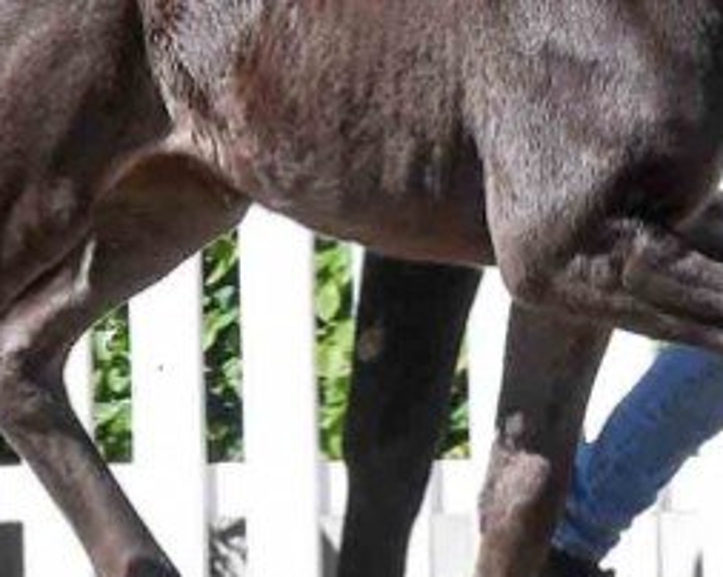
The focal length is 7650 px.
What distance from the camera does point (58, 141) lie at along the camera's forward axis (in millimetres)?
8962

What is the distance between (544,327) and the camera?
9.13 meters

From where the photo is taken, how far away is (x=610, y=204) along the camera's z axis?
27.6ft

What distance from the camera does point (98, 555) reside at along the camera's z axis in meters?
9.81

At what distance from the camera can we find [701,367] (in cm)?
1022

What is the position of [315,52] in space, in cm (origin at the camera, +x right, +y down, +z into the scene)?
(-5, -27, 881)

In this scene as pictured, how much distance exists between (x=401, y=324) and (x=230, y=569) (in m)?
3.95

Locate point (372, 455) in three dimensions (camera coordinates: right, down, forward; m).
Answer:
(0.02, 0.23, 10.44)

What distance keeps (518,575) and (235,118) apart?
67 cm

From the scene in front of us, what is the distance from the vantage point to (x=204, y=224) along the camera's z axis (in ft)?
32.0

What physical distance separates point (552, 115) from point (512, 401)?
2.38 ft

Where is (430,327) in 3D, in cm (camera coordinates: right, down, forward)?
(9, 5, 1031)

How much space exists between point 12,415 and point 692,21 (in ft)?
5.39

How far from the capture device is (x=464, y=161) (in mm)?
8702

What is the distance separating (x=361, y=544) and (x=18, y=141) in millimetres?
1674

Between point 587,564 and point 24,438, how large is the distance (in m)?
0.80

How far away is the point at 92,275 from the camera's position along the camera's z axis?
986cm

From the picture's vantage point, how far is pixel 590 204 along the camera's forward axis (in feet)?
27.6
